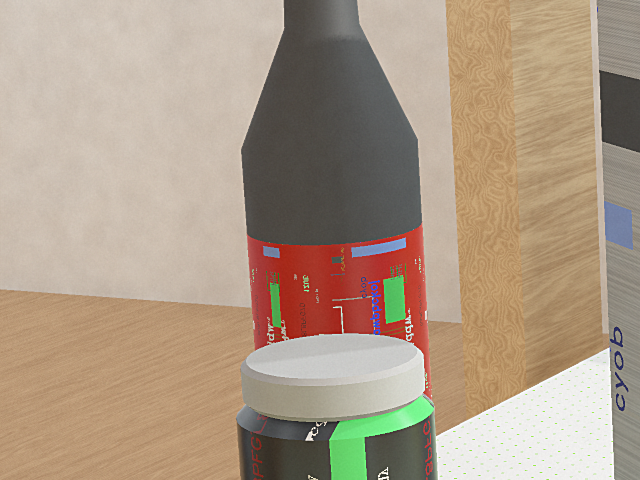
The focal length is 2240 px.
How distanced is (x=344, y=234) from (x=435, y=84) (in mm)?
3440

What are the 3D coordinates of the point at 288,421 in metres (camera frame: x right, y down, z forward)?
(-0.011, 0.061, 0.753)

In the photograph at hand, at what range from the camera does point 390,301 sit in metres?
0.943

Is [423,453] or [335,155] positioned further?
[335,155]

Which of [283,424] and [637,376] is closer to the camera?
[283,424]

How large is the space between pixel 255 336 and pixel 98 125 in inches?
151.06

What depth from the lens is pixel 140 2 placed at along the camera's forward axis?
465.1cm

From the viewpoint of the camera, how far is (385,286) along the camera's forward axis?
3.086ft

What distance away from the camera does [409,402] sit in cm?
75.9

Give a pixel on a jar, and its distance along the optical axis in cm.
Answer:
(336, 411), 74.6 cm

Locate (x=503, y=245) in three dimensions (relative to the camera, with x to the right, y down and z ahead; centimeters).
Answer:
(27.5, 0.8, 335.4)

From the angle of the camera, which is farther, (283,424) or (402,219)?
(402,219)

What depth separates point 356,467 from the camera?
0.747 metres

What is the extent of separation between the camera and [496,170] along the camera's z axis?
10.938 ft

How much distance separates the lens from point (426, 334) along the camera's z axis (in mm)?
969

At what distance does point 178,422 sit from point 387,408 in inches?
123.61

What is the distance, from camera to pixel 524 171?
333.1 centimetres

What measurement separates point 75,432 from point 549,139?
1.017 meters
